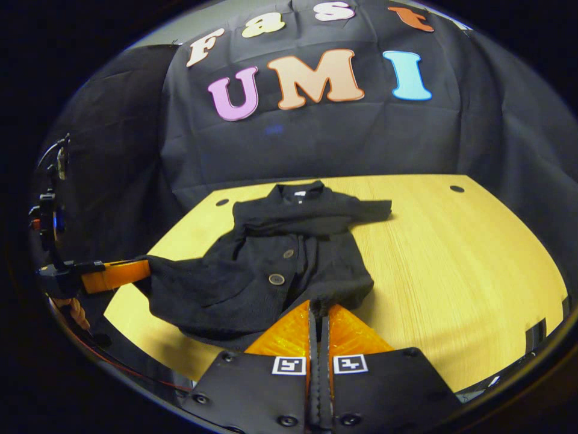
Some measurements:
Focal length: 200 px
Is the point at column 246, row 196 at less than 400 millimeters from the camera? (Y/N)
N.
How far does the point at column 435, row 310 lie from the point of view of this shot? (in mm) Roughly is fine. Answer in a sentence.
The camera is 189 millimeters from the point at column 435, row 310.
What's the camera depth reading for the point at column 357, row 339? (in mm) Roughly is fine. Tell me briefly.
Roughly 82 millimeters from the viewpoint.
